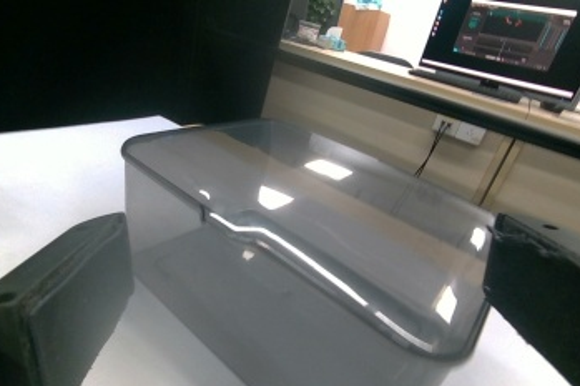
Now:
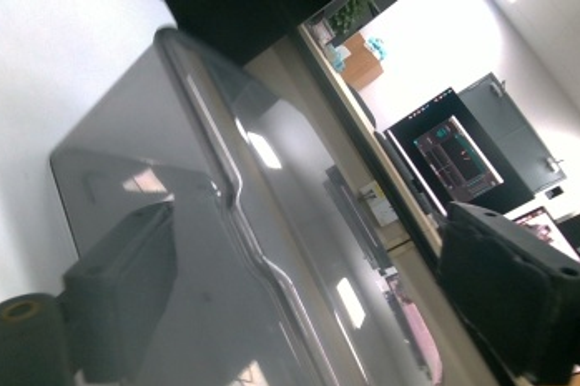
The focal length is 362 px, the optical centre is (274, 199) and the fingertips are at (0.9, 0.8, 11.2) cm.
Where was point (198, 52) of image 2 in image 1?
[160, 138]
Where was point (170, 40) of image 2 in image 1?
[129, 148]
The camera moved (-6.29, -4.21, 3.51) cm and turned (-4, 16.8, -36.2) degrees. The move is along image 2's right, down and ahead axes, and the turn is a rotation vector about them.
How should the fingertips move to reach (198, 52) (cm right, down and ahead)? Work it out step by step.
In image 1: (160, 138)
Lens distortion: small
Without the rotation = (160, 138) rotated by (4, -16.8, 36.2) degrees = (111, 4)
Parallax in x = 111 - 198 = -87 px
Pixels from centre = 111 - 274 = -163 px
Depth = (focal length · move right - pixels from centre · move ahead) / parallax = (362 · (-6.29) - (-163) · 3.51) / (-87) = (-2276.98 - (-572.13)) / (-87) = -1704.85 / (-87) = 19.6 cm
Right of the camera = (x - centre x) · depth / focal length = (198 - 274) · 19.6 / 362 = -4.1 cm
Down from the camera = (y - centre y) · depth / focal length = (52 - 199) · 19.6 / 362 = -8.0 cm
From the fingertips = (right, down, depth) - fingertips = (-4.1, -8.0, 19.6) - (0.9, 0.8, 11.2) = (-5.0, -8.8, 8.4) cm
Would closing now pinch that exact spot? no
